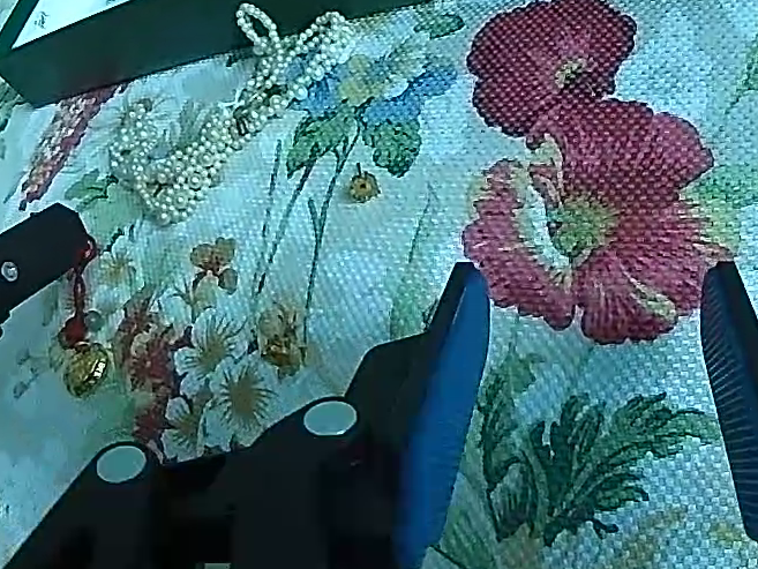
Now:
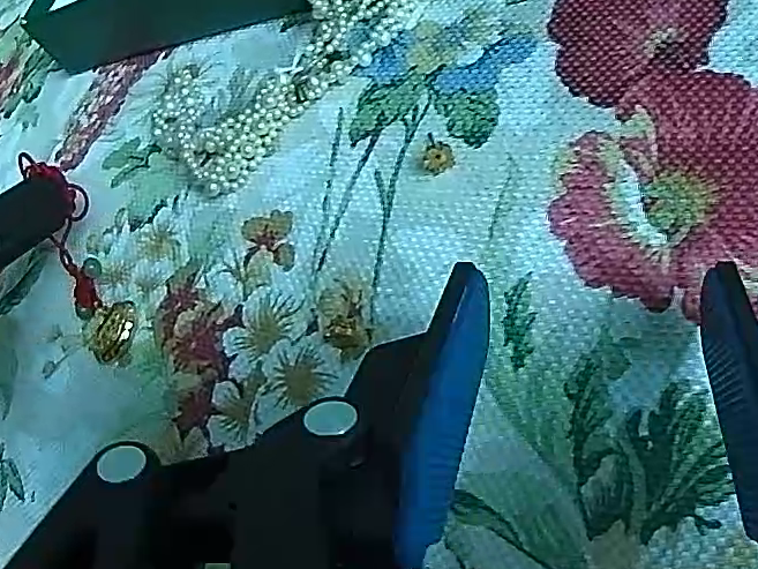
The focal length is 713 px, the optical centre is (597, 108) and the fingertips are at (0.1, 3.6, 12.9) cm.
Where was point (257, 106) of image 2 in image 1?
[203, 139]
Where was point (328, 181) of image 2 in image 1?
[267, 210]
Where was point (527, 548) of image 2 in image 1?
[445, 550]
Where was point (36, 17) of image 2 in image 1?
[2, 52]
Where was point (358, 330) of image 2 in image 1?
[292, 348]
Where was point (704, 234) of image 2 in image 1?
[604, 256]
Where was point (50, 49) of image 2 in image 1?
[15, 83]
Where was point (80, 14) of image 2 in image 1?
[43, 49]
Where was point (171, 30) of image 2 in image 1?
[126, 65]
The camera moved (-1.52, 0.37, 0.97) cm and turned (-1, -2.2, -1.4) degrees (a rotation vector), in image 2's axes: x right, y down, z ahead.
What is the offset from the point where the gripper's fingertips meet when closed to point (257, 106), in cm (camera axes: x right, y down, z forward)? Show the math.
Match in image 1: (203, 139)
Lens distortion: too large to triangulate
Estimated depth: about 19.0 cm
Right of the camera: about -9.8 cm
Down from the camera: about 0.0 cm
Offset = (right, down, depth) - fingertips = (-9.8, 0.0, 19.0) - (0.1, 3.6, 12.9) = (-9.9, -3.6, 6.1) cm
Between the fingers? no
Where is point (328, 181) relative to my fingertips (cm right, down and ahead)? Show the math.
Match in image 1: (267, 210)
Lens distortion: too large to triangulate
Estimated depth: about 17.8 cm
Right of the camera: about -7.1 cm
Down from the camera: about 1.9 cm
Offset = (right, down, depth) - fingertips = (-7.1, 1.9, 17.8) - (0.1, 3.6, 12.9) = (-7.2, -1.7, 4.9) cm
Between the fingers? no
